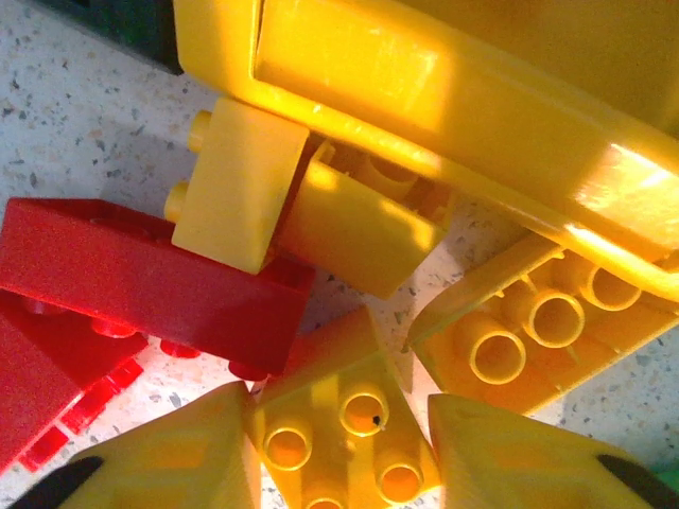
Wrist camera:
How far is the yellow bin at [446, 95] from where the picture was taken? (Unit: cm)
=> 7.1 cm
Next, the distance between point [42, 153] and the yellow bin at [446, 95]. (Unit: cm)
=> 10.8 cm
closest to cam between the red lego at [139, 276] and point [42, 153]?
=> the red lego at [139, 276]
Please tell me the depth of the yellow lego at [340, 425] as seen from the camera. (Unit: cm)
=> 8.1 cm
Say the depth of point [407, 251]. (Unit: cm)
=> 9.1 cm
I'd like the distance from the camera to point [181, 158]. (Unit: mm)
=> 113 mm
